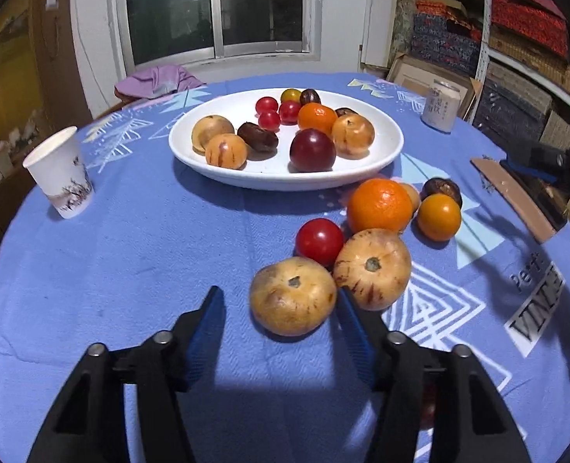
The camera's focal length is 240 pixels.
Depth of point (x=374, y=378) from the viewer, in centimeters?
6 centimeters
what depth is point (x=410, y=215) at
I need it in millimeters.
145 millimeters
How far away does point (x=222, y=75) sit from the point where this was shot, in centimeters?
110 centimeters
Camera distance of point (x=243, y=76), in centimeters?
113 centimeters
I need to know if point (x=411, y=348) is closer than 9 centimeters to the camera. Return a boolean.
True
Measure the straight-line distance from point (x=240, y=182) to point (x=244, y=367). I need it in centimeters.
12 centimeters
